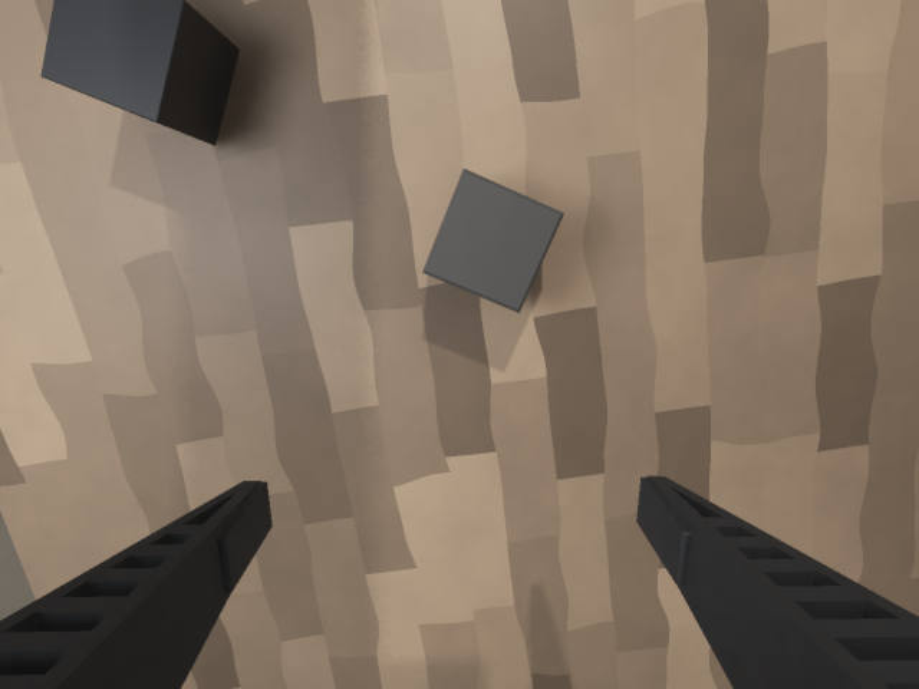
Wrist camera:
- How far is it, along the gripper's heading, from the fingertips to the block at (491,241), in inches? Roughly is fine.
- Around 4 inches forward.
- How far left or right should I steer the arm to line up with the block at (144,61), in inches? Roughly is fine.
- Looks like 4 inches left.
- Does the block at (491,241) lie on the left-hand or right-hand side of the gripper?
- I'm going with right.
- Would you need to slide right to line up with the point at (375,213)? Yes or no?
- No
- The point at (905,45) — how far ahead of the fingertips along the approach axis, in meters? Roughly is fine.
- Still 0.13 meters.
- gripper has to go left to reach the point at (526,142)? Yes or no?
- No
